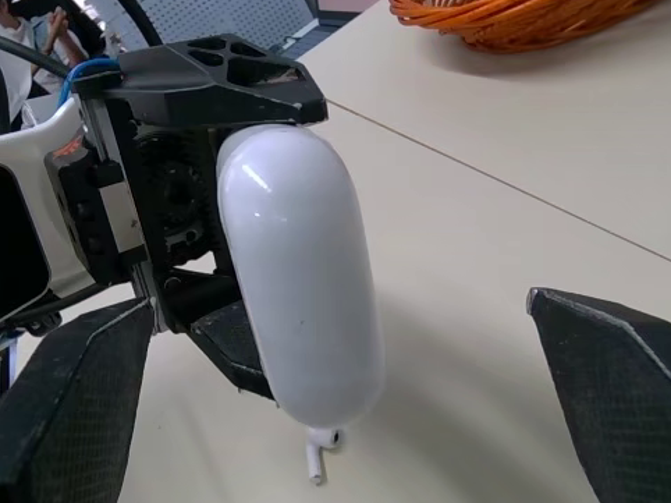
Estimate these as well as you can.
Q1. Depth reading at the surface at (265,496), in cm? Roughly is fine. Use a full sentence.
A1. The surface at (265,496) has a depth from the camera of 28 cm.

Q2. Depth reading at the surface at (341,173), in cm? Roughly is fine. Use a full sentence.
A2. The surface at (341,173) has a depth from the camera of 9 cm.

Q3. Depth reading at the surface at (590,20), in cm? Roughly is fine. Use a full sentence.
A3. The surface at (590,20) has a depth from the camera of 43 cm.

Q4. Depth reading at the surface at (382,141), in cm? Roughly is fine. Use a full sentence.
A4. The surface at (382,141) has a depth from the camera of 48 cm.

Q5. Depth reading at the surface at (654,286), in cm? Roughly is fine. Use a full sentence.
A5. The surface at (654,286) has a depth from the camera of 27 cm.

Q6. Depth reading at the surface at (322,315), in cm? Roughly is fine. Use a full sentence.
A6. The surface at (322,315) has a depth from the camera of 9 cm.

